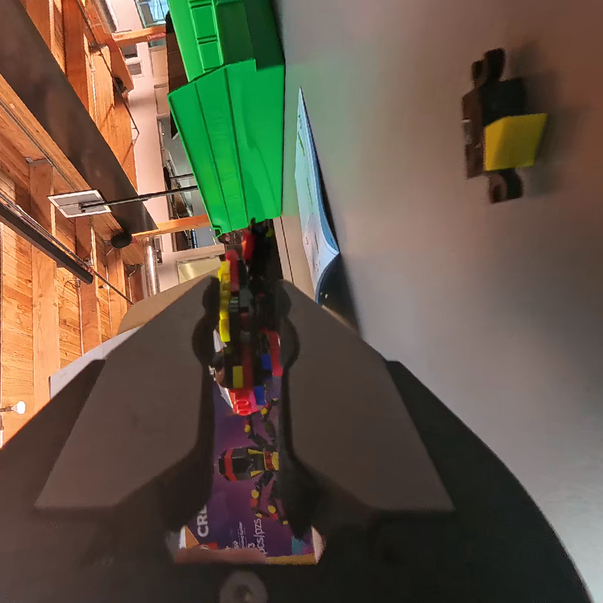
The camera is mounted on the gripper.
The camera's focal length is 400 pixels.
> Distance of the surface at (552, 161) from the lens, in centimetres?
7.9 cm.
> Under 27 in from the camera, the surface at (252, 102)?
Yes.
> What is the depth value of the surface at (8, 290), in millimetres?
4037 mm.
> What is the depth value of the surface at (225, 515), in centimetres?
29.6 cm.
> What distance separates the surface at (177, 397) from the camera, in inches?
3.2 in.
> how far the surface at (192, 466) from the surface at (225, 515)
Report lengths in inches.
10.6 in.
